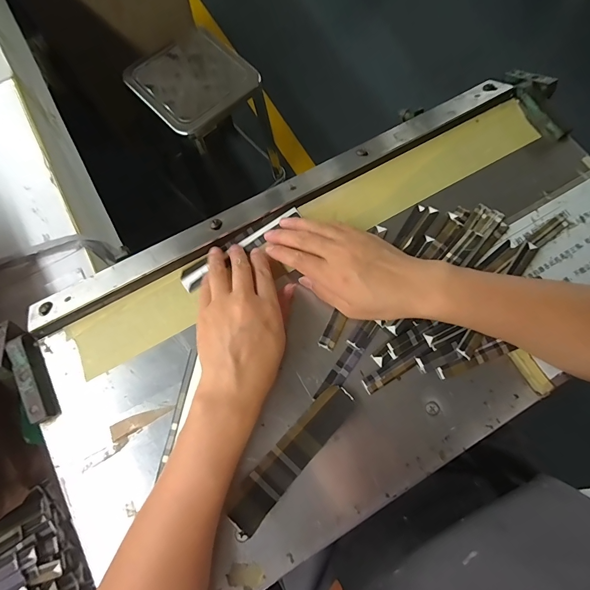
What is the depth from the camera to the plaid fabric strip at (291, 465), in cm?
29.7
